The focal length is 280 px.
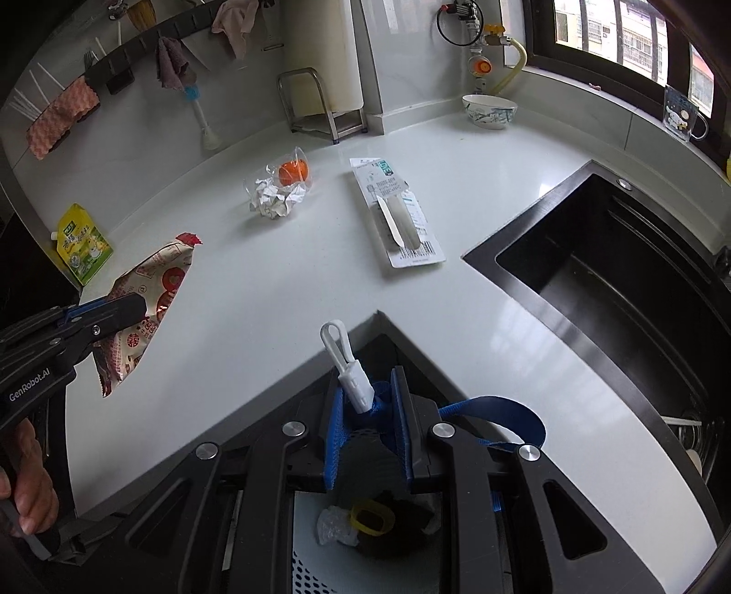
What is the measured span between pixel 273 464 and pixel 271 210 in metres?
0.327

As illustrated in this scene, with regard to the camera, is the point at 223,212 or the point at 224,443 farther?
the point at 223,212

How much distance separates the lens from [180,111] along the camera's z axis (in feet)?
1.295

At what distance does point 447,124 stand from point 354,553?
0.816 metres

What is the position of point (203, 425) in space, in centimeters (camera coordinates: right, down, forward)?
(-14.0, 9.7, 19.6)

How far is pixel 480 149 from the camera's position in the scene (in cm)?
39.0

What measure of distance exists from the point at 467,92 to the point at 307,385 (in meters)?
0.726

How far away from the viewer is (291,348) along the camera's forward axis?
0.228 metres

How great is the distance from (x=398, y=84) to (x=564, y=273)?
1.632ft

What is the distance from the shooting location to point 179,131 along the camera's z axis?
0.425 metres

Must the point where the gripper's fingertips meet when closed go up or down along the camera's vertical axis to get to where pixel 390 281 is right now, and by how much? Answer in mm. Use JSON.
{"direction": "up", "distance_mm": 63}

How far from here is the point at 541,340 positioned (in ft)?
0.632

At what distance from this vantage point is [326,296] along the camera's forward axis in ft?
0.830

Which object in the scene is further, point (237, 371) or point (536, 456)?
point (237, 371)

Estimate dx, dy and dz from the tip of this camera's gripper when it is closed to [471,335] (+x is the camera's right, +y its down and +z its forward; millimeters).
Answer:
(80, -18, 79)

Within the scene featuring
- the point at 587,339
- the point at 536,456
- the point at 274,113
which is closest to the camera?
the point at 536,456

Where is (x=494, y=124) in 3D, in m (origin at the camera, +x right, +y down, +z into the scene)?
(0.253, -0.373, 0.425)

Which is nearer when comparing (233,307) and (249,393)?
(249,393)

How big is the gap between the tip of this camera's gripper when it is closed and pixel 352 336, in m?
0.109

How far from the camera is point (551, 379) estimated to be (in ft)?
0.568

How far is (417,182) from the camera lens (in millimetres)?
345

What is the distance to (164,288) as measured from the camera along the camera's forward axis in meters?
0.139

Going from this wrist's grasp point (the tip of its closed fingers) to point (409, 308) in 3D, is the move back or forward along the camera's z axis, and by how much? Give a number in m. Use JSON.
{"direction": "forward", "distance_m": 0.102}

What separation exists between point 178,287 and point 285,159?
0.934 ft

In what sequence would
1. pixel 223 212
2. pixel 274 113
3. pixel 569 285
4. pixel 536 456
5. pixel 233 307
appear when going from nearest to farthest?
pixel 536 456 → pixel 233 307 → pixel 223 212 → pixel 569 285 → pixel 274 113

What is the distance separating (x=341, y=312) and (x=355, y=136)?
426 mm

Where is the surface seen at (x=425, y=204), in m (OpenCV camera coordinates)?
(0.069, -0.127, 0.312)
